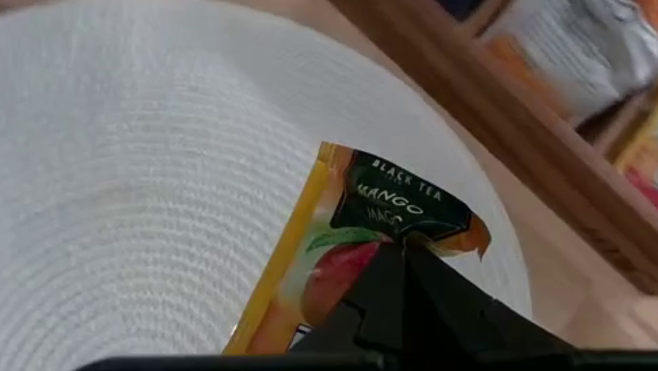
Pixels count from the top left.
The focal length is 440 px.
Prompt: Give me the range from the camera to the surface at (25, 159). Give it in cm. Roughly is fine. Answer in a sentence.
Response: From the lens, the surface at (25, 159) is about 20 cm away.

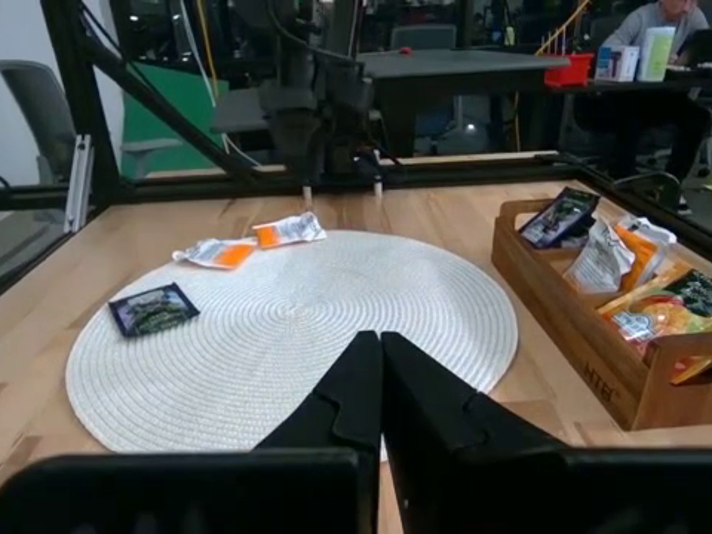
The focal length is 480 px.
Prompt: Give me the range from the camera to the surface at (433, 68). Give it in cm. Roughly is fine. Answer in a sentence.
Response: From the lens, the surface at (433, 68) is about 104 cm away.

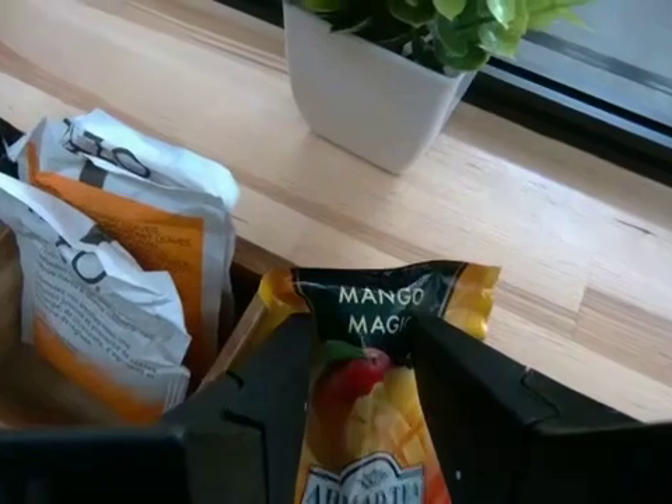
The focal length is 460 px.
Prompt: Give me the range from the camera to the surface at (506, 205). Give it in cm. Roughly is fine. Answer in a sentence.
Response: From the lens, the surface at (506, 205) is about 21 cm away.

